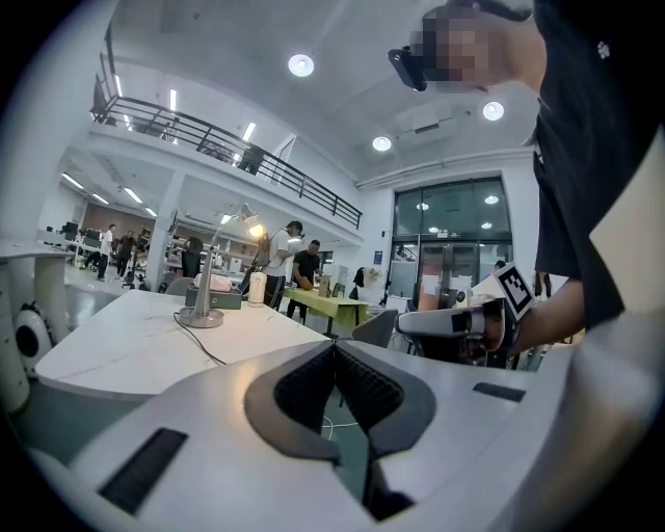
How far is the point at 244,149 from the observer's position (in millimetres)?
2808

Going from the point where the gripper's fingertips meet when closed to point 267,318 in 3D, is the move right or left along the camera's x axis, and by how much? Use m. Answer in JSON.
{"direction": "left", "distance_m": 0.287}

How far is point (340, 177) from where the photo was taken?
4.962 m

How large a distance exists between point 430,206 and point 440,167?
121.6 cm

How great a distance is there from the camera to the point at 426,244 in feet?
13.816

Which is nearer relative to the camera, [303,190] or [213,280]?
[213,280]

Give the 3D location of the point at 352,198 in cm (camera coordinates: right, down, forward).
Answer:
(72.1, -242.7, 540.7)

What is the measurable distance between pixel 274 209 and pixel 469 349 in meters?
3.789

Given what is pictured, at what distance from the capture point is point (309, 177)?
3.937 metres

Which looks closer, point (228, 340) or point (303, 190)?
point (228, 340)

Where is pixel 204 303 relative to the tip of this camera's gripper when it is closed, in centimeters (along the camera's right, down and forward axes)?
(-42.3, 6.9, 30.9)

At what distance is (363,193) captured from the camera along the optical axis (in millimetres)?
5741

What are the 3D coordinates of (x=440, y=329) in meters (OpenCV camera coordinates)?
(0.119, 0.071, 0.148)

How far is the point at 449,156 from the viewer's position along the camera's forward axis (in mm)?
3355

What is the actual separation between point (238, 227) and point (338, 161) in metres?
3.853

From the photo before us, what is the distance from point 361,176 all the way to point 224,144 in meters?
4.532

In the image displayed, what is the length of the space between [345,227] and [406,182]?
2538 mm

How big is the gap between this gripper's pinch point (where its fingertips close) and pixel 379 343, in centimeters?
113.4

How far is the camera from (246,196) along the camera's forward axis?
9.314ft

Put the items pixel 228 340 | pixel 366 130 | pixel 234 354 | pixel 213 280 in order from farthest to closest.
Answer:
pixel 366 130 → pixel 213 280 → pixel 228 340 → pixel 234 354

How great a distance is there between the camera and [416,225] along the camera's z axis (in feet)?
14.773

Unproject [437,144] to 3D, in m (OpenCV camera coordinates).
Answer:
(3.055, -3.529, 3.399)

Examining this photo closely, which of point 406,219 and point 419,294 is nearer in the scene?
point 419,294

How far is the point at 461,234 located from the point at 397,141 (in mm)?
3189

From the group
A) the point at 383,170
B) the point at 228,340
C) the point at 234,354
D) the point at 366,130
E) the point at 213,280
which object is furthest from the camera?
the point at 383,170

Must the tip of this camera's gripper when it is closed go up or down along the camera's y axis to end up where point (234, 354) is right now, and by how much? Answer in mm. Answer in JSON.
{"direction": "down", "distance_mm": 148}

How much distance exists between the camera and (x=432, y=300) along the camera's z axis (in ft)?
12.627
